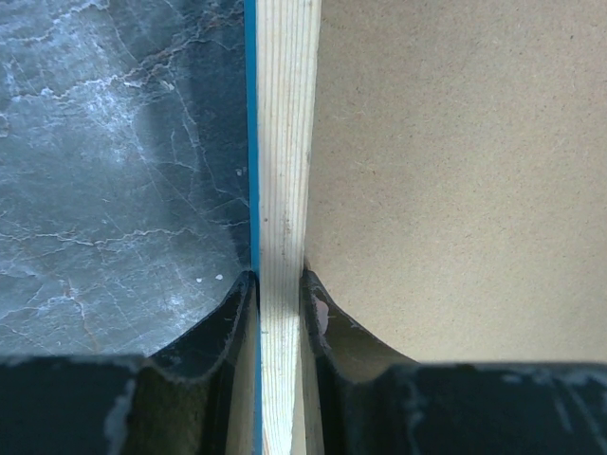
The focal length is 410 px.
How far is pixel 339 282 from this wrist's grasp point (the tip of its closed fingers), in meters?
0.03

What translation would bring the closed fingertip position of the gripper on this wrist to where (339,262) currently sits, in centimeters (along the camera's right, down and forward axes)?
(2.2, -0.6, 0.9)

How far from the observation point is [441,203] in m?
0.15

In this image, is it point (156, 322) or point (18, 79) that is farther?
point (156, 322)

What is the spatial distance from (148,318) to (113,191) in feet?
0.19

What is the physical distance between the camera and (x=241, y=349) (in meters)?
0.08

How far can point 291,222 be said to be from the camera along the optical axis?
126 mm

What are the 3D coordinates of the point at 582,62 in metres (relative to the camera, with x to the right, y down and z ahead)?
(0.085, -0.051, 0.128)

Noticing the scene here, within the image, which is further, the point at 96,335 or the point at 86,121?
the point at 96,335

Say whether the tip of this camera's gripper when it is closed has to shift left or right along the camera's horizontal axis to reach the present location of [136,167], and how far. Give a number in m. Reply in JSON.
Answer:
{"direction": "left", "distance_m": 0.041}

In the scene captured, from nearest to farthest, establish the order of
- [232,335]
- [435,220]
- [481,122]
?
[232,335] → [481,122] → [435,220]

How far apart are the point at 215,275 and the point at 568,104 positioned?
0.13m

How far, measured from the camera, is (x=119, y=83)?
10.4cm

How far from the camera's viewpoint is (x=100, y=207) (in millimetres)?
124

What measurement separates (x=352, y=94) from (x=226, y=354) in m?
0.08

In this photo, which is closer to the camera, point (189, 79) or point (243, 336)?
point (243, 336)

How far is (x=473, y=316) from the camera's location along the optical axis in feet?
0.63

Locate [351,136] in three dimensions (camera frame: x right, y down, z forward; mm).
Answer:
(15, -28, 127)

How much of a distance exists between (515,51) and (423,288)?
0.310 feet

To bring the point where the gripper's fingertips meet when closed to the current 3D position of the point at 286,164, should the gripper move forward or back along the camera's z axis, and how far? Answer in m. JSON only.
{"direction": "back", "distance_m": 0.033}

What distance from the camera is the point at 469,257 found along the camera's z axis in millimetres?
169

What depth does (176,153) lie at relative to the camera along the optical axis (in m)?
0.12

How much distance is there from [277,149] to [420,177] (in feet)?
0.18

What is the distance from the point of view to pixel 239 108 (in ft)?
0.38

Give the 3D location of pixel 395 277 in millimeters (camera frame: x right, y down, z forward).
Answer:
(37, 20, 168)

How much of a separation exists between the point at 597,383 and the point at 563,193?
0.15 m

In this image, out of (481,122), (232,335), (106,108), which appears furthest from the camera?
(481,122)
